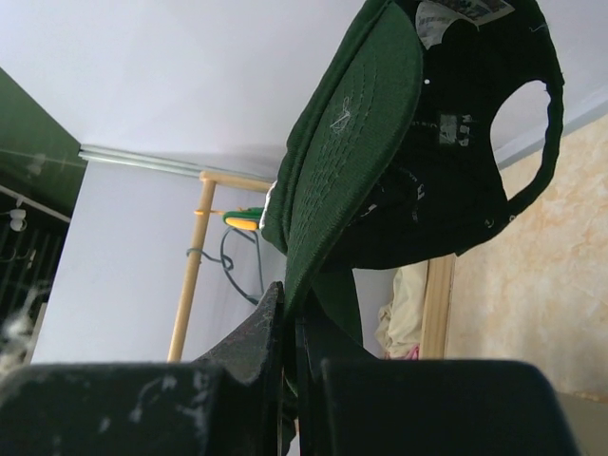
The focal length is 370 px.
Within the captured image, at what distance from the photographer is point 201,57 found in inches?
22.05

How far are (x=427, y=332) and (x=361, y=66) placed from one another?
736 millimetres

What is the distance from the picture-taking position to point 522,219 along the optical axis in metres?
0.598

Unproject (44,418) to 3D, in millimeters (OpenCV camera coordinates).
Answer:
(-21, 15, 30)

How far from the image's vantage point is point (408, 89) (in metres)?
0.098

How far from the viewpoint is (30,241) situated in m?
2.430

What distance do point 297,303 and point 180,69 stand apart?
1.965 ft

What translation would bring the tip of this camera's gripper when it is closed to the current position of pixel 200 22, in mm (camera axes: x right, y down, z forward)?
(-133, -297, 340)

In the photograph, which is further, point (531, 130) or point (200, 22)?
point (531, 130)

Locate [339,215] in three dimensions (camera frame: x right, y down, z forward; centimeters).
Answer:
(1.0, -0.4, 10.2)

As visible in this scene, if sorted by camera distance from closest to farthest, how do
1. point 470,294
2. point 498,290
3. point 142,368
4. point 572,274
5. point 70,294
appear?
point 142,368 → point 572,274 → point 498,290 → point 470,294 → point 70,294

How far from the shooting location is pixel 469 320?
2.307 feet

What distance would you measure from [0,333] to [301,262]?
10.293 feet

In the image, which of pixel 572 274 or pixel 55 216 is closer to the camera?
pixel 572 274

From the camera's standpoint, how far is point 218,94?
65.1 cm

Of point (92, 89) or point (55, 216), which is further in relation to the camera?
point (55, 216)

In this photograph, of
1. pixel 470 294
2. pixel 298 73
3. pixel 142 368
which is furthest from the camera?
pixel 470 294

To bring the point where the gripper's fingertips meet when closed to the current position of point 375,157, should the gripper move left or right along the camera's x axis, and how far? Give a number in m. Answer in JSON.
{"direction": "right", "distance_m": 0.023}

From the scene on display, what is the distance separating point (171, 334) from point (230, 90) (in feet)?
2.045

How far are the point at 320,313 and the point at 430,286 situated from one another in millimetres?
735

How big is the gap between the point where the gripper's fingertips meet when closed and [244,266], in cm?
84.6

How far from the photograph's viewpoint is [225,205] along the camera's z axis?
93.6 centimetres

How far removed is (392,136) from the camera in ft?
0.317

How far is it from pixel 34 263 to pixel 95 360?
2085 millimetres

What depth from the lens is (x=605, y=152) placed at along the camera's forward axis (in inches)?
18.26

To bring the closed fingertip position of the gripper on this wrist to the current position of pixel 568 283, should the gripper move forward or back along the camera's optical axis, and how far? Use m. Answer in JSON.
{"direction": "forward", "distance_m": 0.340}

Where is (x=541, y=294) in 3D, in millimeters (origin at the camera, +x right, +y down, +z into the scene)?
(343, 92, 530)
